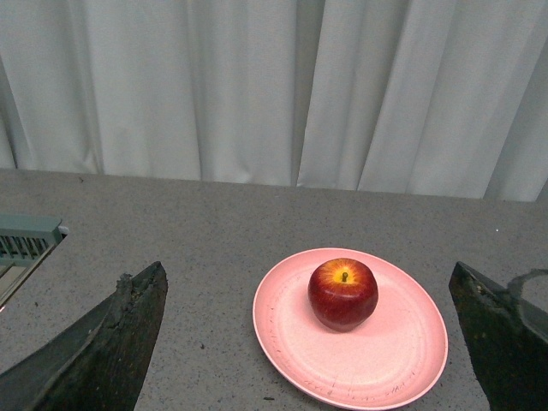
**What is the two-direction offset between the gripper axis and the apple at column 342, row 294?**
6.5 cm to the right and 19.7 cm down.

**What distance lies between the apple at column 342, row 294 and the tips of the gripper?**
28.6 cm.

